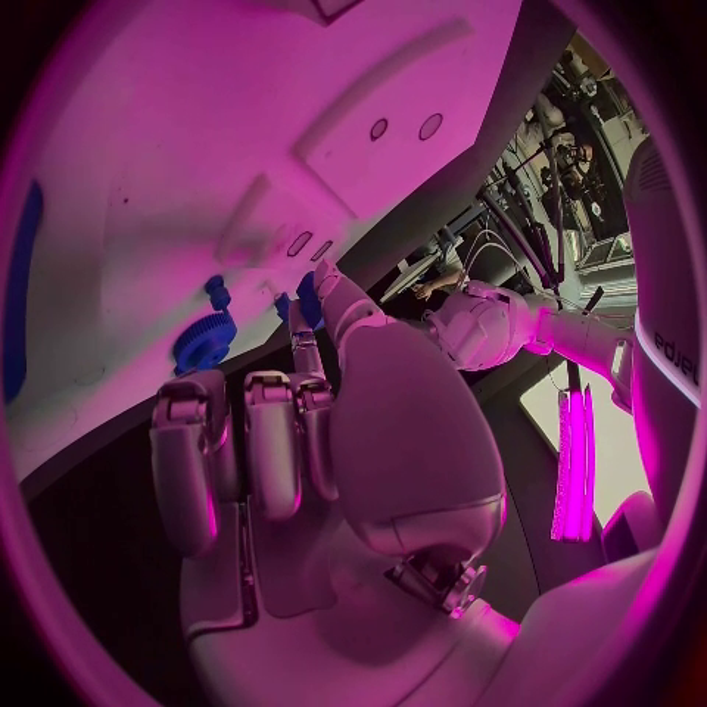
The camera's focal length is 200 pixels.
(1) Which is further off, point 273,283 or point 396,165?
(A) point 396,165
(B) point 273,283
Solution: B
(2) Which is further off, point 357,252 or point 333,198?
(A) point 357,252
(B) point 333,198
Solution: A
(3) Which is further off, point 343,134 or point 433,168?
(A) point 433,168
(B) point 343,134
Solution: A
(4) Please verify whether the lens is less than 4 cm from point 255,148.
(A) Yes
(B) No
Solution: B
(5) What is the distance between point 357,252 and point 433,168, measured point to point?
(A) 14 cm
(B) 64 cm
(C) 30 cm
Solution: A
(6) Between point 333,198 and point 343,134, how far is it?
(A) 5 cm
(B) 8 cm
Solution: A
